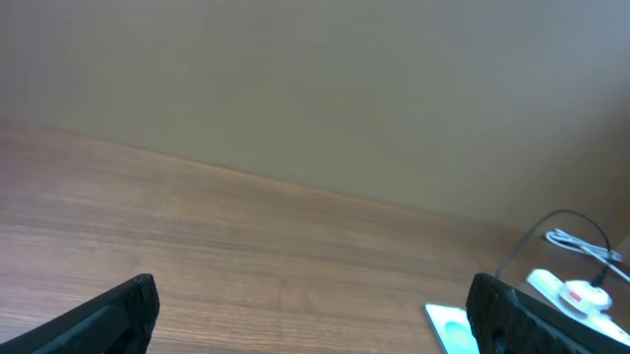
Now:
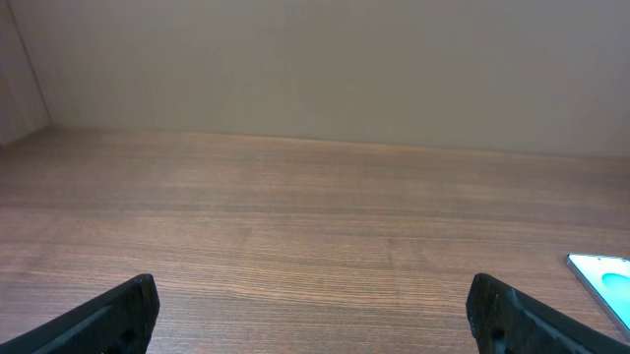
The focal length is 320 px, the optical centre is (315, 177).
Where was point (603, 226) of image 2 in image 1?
[456, 281]
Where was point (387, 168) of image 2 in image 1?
[292, 208]
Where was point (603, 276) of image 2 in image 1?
[446, 324]
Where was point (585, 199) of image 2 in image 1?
[447, 255]
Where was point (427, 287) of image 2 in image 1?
[308, 330]
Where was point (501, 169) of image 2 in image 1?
[389, 221]
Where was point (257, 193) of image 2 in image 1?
[157, 219]
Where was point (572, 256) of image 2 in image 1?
[428, 305]
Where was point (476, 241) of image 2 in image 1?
[357, 287]
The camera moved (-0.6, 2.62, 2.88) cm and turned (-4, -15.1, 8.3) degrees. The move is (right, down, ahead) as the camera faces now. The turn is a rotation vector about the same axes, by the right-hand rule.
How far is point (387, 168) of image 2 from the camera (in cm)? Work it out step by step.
Same point in image 1: (292, 208)
Lens distortion: small
With the camera's turn undone = (292, 208) rotated by (4, 15.1, -8.3) degrees = (380, 183)
Parallax in y = 183 - 168 = 15 px
Pixels from centre = 183 - 177 = 6 px
Depth = (focal length * move down - pixels from centre * move ahead) / parallax = (320 * 2.62 - 6 * 2.88) / 15 = (838.4 - 17.28) / 15 = 821.12 / 15 = 54.7 cm
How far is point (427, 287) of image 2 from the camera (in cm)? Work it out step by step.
Same point in image 1: (308, 330)
Lens distortion: small
With the camera's turn undone = (308, 330) rotated by (4, 15.1, -8.3) degrees = (414, 302)
Parallax in y = 302 - 287 = 15 px
Pixels from centre = 302 - 177 = 125 px
Depth = (focal length * move down - pixels from centre * move ahead) / parallax = (320 * 2.62 - 125 * 2.88) / 15 = (838.4 - 360) / 15 = 478.4 / 15 = 31.9 cm
